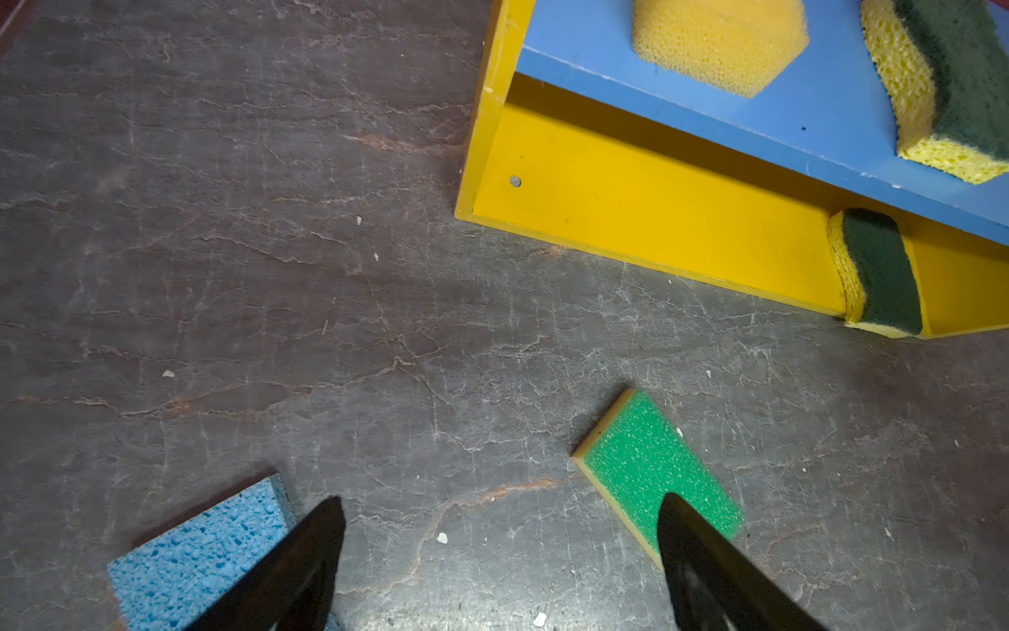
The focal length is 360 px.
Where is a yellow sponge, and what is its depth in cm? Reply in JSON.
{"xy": [727, 42], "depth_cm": 15.1}
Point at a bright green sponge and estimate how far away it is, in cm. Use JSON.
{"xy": [636, 458], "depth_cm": 24.7}
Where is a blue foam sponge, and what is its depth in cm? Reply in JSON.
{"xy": [170, 579], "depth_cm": 17.8}
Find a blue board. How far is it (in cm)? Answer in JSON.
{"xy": [817, 123], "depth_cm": 18.4}
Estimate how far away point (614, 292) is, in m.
0.30
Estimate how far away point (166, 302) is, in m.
0.22
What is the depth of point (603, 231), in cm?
29.7
